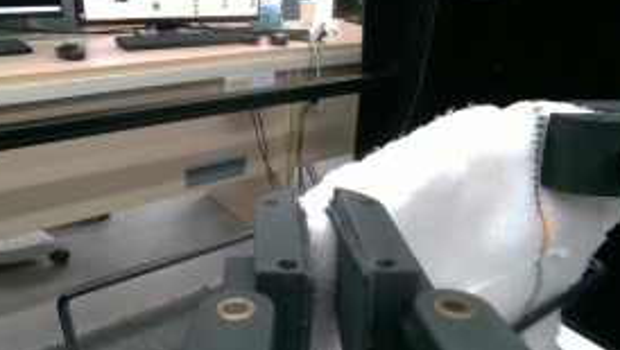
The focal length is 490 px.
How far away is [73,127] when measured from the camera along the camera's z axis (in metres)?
0.873

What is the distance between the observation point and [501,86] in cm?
143.2

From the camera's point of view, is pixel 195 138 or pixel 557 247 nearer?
pixel 557 247

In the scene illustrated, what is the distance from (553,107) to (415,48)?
1.274m

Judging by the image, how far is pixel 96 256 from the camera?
66.36 inches

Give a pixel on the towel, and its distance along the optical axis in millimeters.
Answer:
(471,193), 155 millimeters

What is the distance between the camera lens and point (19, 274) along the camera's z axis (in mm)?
1551

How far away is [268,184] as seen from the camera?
69.85 inches

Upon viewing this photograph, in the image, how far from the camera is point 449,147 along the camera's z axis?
0.154m

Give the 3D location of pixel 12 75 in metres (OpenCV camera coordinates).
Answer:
(-0.677, -0.228, 1.068)

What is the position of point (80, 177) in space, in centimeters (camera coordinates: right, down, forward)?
(-61.6, 0.6, 126.6)

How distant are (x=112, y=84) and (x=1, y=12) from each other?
1.565 feet

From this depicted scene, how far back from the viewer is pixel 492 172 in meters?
0.156

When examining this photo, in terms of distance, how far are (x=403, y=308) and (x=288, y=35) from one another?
66.20 inches

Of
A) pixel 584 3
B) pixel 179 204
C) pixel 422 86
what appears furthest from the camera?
pixel 179 204

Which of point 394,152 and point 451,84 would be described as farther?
point 451,84

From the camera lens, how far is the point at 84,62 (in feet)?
3.974

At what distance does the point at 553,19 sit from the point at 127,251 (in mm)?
1484
